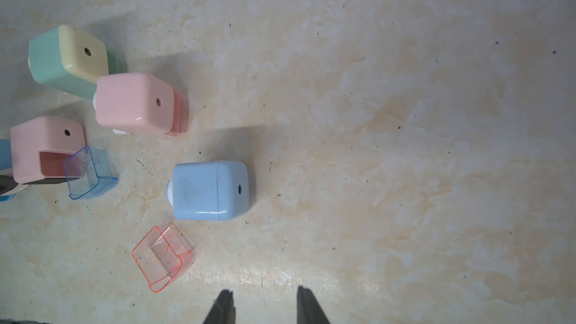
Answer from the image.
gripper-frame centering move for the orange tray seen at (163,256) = Left 14.2 cm and down 15.3 cm.
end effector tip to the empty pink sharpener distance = 34.8 cm.
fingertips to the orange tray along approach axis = 16.1 cm.
